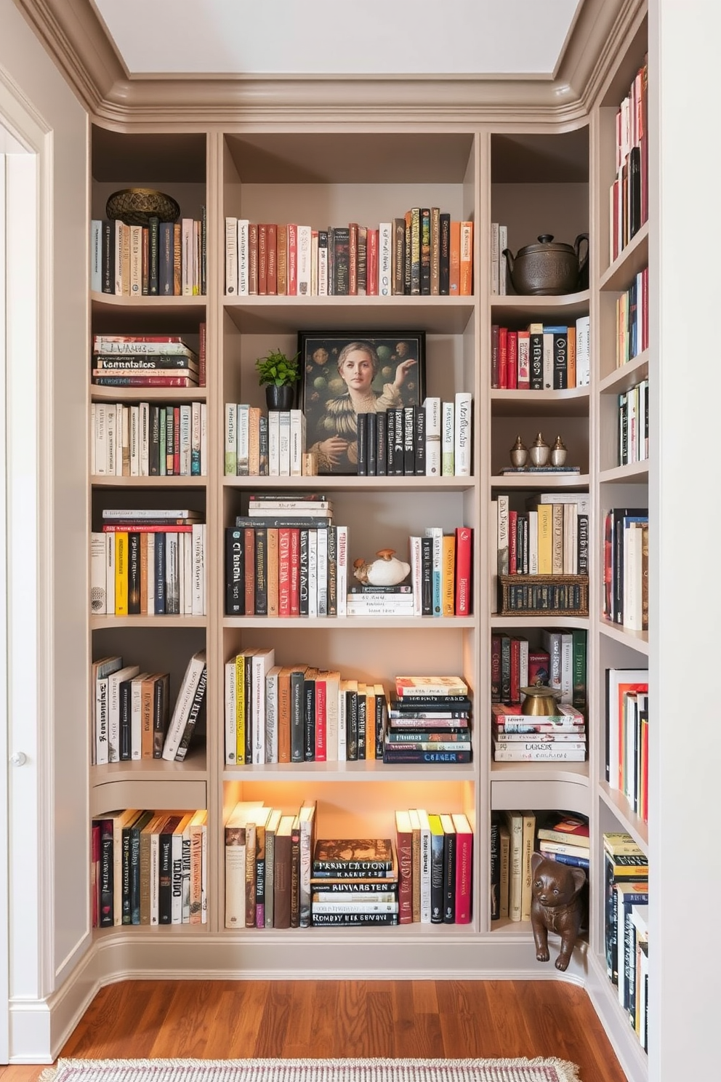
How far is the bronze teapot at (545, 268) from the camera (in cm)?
216.6
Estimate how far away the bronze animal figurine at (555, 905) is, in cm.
204.1
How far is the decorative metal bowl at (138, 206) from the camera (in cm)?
219.9
